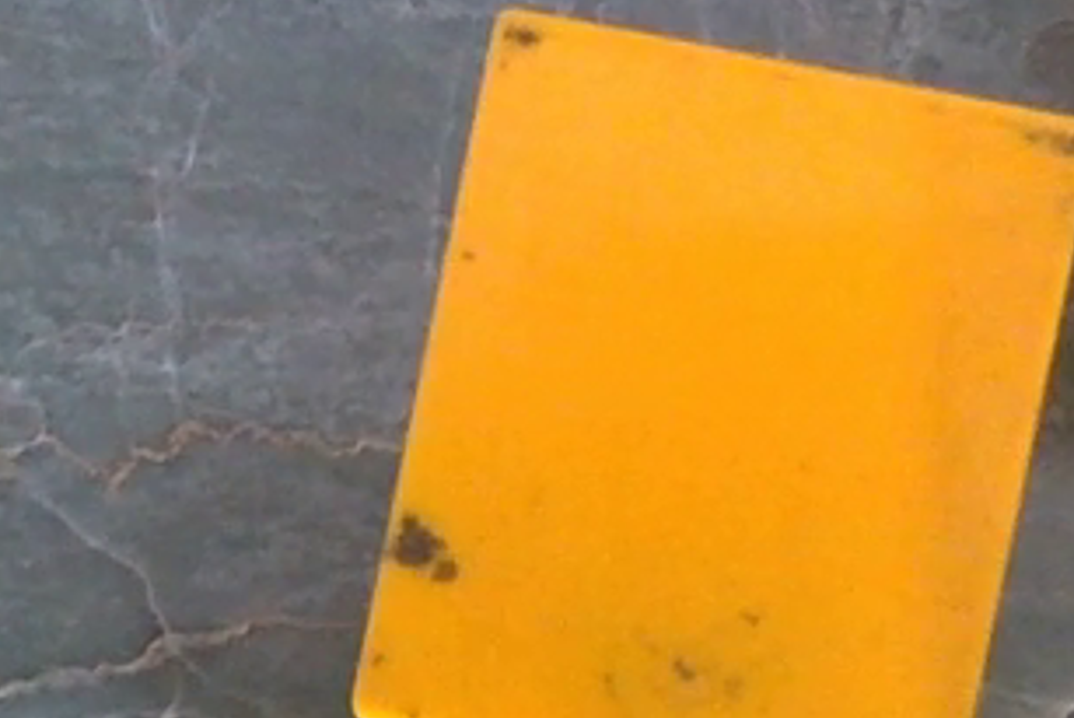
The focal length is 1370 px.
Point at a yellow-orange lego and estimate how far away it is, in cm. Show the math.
Location: (743, 341)
Edge pixels: (420, 394), (1012, 521)
Span in pixels = sqrt((1012 - 420)^2 + (521 - 394)^2) = 605 px
True span: about 3.1 cm
Depth = focal length * true span / span in pixels = 1370 * 3.1 / 605 = 7.0 cm
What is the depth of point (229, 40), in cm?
10.5
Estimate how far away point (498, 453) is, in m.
0.071
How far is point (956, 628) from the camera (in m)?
0.070
